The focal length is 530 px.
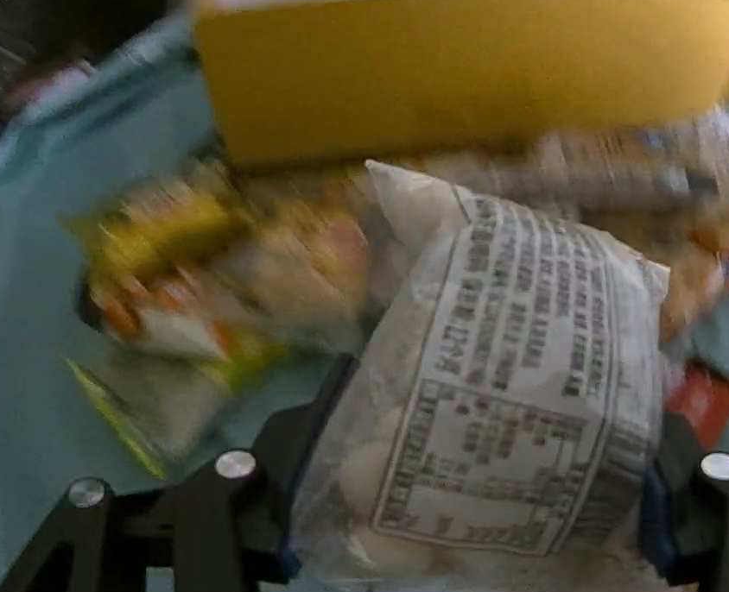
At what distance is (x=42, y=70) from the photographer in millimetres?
422

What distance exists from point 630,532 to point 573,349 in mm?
36

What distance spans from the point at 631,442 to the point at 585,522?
0.052 feet

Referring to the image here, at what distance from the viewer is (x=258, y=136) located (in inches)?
11.46

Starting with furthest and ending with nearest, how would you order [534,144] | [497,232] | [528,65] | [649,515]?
[534,144] > [528,65] > [497,232] > [649,515]

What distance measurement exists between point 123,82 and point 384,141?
0.810 ft

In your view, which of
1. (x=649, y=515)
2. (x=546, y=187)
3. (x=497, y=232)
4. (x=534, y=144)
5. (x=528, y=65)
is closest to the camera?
(x=649, y=515)

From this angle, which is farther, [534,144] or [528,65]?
[534,144]

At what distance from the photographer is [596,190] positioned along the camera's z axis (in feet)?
0.686

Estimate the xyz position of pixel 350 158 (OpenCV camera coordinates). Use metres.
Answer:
(-0.010, -0.080, 0.307)

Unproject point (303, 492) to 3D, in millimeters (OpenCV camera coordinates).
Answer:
(-11, 32, 83)

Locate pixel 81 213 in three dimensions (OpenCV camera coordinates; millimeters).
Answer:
(-198, -49, 328)

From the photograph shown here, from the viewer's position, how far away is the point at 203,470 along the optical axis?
8.2cm

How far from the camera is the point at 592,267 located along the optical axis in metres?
0.097

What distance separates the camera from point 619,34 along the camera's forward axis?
239mm

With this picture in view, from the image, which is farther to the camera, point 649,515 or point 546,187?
point 546,187

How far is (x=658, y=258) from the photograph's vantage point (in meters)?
0.223

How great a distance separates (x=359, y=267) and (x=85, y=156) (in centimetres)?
27.4

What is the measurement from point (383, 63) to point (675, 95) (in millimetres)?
184

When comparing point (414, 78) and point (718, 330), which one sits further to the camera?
point (414, 78)

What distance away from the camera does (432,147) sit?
0.994 feet

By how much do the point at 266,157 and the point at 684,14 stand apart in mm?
257

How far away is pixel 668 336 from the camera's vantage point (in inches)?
8.15
